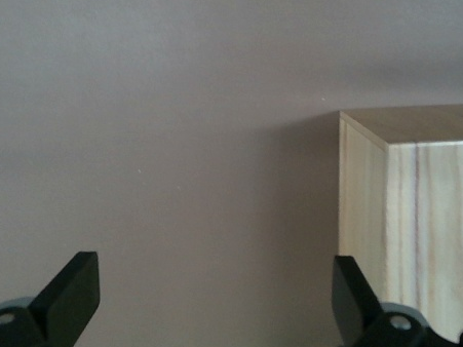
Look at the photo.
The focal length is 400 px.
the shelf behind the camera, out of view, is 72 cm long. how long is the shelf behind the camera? 72 cm
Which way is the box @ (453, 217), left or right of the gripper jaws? From what I can see, right.
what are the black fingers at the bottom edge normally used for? gripping and picking things up
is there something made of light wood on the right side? yes, there is
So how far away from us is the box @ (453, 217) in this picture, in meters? Close to 0.400m.
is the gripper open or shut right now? open
